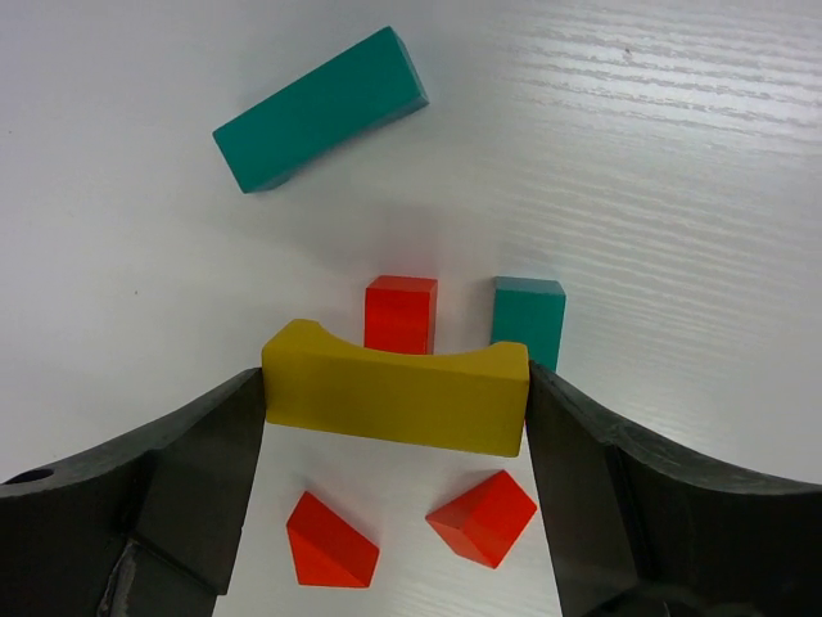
**How far is the upright teal block @ <528, 319> from the yellow arch block @ <396, 392>? Answer in a sentence.**
That's roughly 6.5 cm.

**What's the overall length of the teal bar @ <321, 109>? Answer in a sentence.**
I'd say 7.5 cm.

**the teal bar @ <321, 109>, width
Tell me briefly.**
About 2.6 cm across.

**Quick one: the teal bar @ <321, 109> or the yellow arch block @ <396, 392>, which is farther out from the camera? Answer in a sentence.**
The teal bar is the farther one.

**What's the camera's distance to the upright red block @ <401, 312>? Tell me briefly.**
Somewhere near 19.0 cm.

